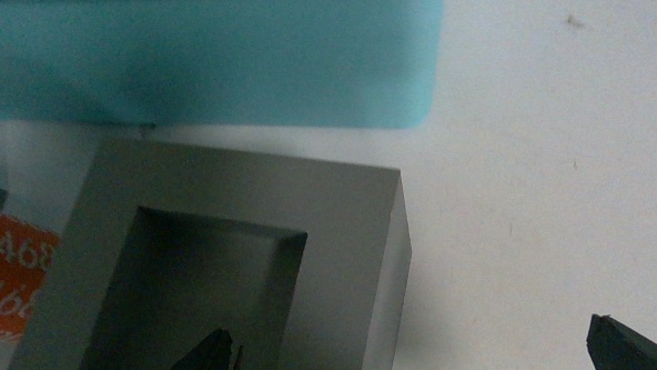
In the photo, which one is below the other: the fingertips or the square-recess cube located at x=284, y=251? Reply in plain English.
In the photo, the fingertips are below the square-recess cube located at x=284, y=251.
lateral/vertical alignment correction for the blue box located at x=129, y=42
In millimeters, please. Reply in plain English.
90 millimeters left and 50 millimeters up, then it's aligned.
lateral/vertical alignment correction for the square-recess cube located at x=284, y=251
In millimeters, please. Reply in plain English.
About 28 millimeters left and 4 millimeters up.
